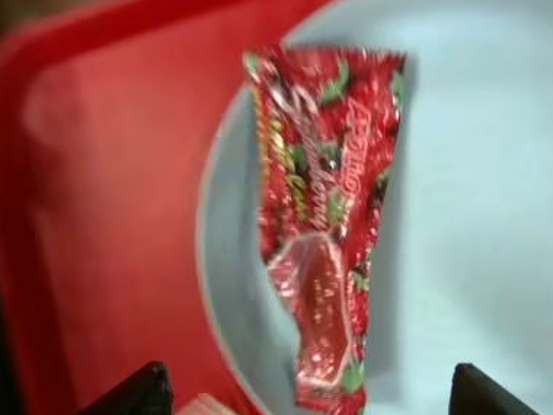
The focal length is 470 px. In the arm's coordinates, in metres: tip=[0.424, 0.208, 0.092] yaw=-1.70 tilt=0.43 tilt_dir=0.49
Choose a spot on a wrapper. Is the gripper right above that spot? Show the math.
Wrapper: pixel (322, 227)
Spot straight below the gripper: (367, 289)
Error right in the image ≈ -0.017 m
Error up in the image ≈ 0.022 m
Image right, in the arm's axes = (cos(yaw), sin(yaw)) = (cos(-1.70), sin(-1.70)) = (-0.129, -0.992)
Image up, in the arm's axes = (-sin(yaw), cos(yaw)) = (0.992, -0.129)
Move = error right * image right + error up * image up = -0.017 * (-0.129, -0.992) + 0.022 * (0.992, -0.129) = (0.024, 0.014) m
Goal = tip + move = (0.424, 0.208) + (0.024, 0.014) = (0.448, 0.222) m
Length of the move = sqrt(0.024^2 + 0.014^2) = 0.028 m
Lined up (within 0.02 m)? 0.028 >= 0.02, so no
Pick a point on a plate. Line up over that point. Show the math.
Plate: pixel (547, 200)
Spot straight below the gripper: (367, 289)
Error right in the image ≈ 0.060 m
Error up in the image ≈ 0.033 m
Image right, in the arm's axes = (cos(yaw), sin(yaw)) = (cos(-1.70), sin(-1.70)) = (-0.129, -0.992)
Image up, in the arm's axes = (-sin(yaw), cos(yaw)) = (0.992, -0.129)
Move = error right * image right + error up * image up = 0.060 * (-0.129, -0.992) + 0.033 * (0.992, -0.129) = (0.025, -0.064) m
Goal = tip + move = (0.424, 0.208) + (0.025, -0.064) = (0.449, 0.144) m
Length of the move = sqrt(0.025^2 + (-0.064)^2) = 0.069 m
Lined up before moving (within 0.02 m)? 0.069 >= 0.02, so no
